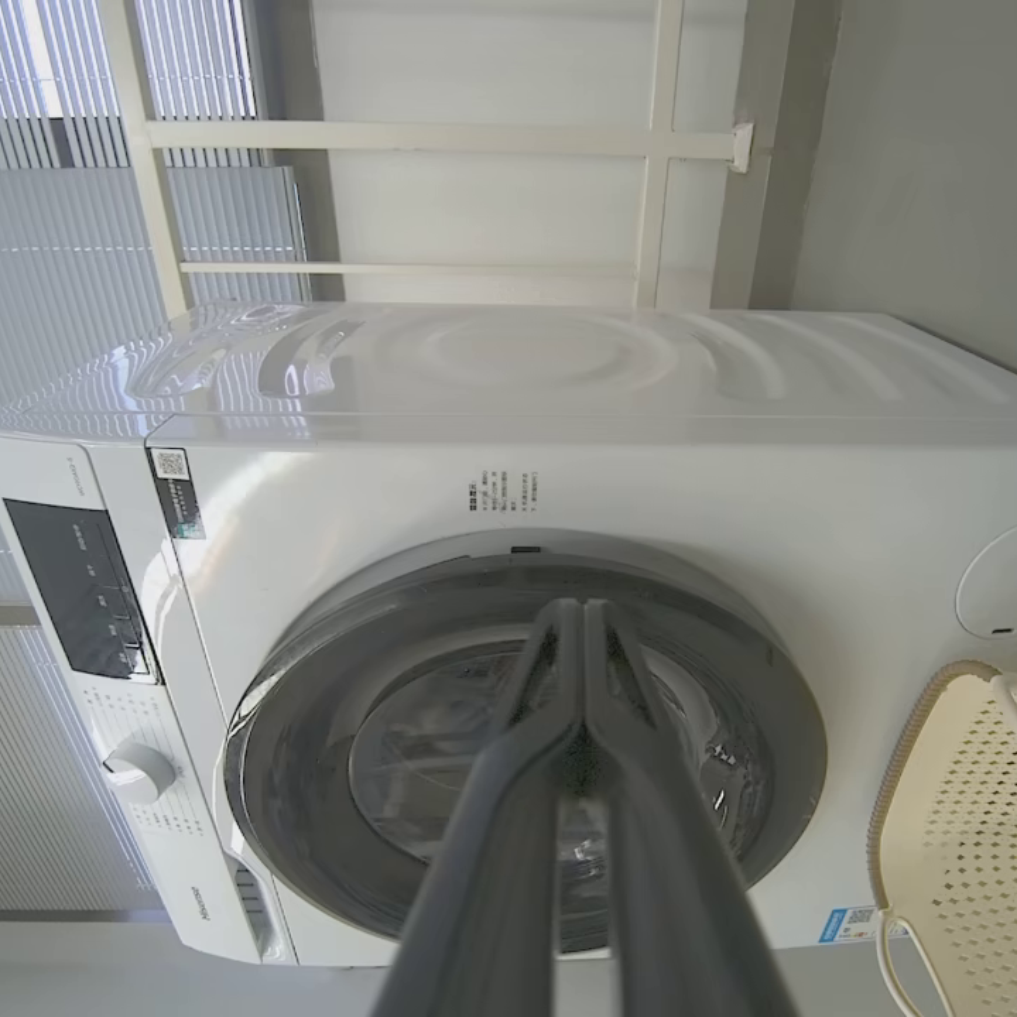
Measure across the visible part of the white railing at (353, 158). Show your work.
True span ≈ 93.4 cm
Edge pixels: (130, 158), (747, 158)
Span in pixels = 747 − 130 = 617 px
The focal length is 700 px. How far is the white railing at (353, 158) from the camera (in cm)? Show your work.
Depth = focal length × true span / span in pixels = 700 × 93.4 / 617 = 106.0 cm
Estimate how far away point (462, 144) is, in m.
1.068
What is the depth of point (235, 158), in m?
1.102
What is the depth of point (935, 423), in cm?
49.0
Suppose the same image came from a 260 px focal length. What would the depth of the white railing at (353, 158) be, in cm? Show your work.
Depth = focal length × true span / span in pixels = 260 × 93.4 / 617 = 39.4 cm
